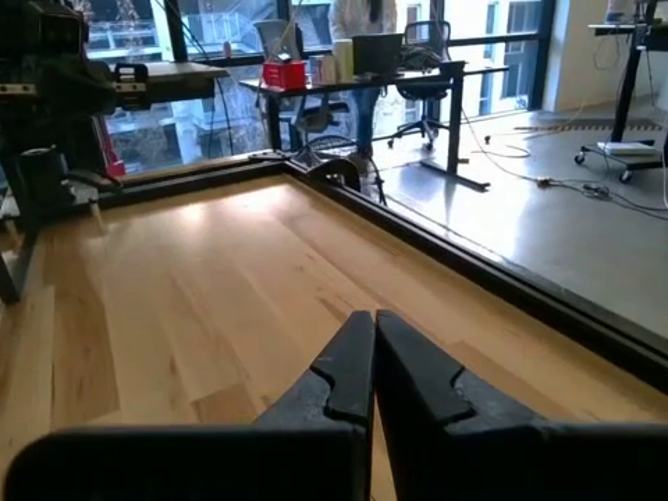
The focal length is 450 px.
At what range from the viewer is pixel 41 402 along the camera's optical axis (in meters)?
0.317

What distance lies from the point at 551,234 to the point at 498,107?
296.0cm

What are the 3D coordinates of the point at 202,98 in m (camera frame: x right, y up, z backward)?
(-0.339, 0.393, -1.158)

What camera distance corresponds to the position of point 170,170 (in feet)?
2.596

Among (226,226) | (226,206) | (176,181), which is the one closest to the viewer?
(226,226)

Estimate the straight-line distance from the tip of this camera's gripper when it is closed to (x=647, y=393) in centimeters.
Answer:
28.6

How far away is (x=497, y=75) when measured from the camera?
4.822 m

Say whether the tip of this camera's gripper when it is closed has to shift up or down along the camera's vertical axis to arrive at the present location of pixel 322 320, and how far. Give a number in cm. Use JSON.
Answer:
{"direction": "down", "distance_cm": 4.2}

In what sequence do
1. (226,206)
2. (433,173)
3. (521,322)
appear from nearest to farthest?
(521,322) → (226,206) → (433,173)

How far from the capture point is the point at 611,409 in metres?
0.288

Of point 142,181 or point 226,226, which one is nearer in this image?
point 226,226

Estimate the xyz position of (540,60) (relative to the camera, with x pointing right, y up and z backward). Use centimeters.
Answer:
(228.1, 209.8, -493.9)

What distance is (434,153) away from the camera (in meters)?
3.979

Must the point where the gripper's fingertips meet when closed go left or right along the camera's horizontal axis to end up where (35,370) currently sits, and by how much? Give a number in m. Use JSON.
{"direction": "left", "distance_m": 0.244}

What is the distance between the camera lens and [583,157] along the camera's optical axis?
145.76 inches

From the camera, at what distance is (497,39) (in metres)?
4.527

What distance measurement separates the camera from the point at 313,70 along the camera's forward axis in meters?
2.420

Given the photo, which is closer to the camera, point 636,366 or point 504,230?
point 636,366

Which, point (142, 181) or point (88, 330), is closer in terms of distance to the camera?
point (88, 330)

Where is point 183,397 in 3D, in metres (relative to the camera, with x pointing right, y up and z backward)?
(-0.107, -0.104, -0.316)

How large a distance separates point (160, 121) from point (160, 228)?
3.013 metres

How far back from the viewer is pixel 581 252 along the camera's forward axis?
229.4cm

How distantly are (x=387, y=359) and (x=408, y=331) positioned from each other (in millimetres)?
10

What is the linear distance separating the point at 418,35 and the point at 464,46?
0.792 metres

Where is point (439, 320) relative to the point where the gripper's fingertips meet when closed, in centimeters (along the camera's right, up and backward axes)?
(7.9, -4.1, -27.6)

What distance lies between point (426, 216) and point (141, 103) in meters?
2.383

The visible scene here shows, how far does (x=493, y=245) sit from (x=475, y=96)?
2956mm
